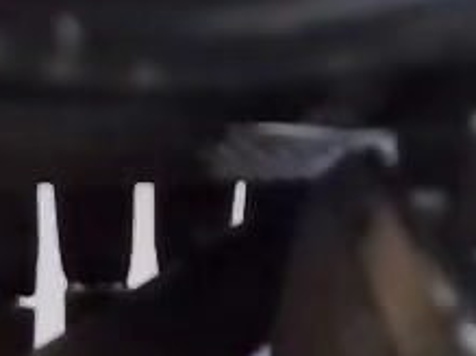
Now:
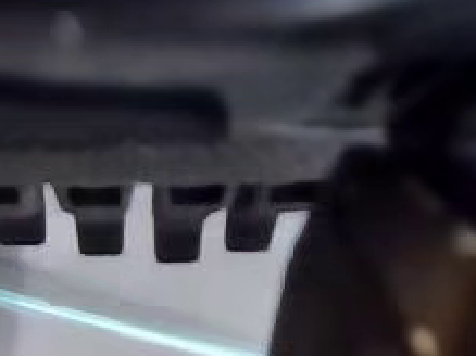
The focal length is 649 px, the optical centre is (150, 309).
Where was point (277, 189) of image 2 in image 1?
on the gripper
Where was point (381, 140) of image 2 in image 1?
on the gripper
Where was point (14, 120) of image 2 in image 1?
on the gripper
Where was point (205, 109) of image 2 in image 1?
on the gripper
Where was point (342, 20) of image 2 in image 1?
on the gripper
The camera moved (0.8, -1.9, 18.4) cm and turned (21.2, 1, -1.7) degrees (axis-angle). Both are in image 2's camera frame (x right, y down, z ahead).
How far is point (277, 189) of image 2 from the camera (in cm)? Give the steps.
Match in image 1: it moves with the camera, so can't triangulate
Depth by eye ~ 9.6 cm
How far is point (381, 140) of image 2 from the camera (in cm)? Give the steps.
Match in image 1: it moves with the camera, so can't triangulate
Depth by eye ~ 5.9 cm
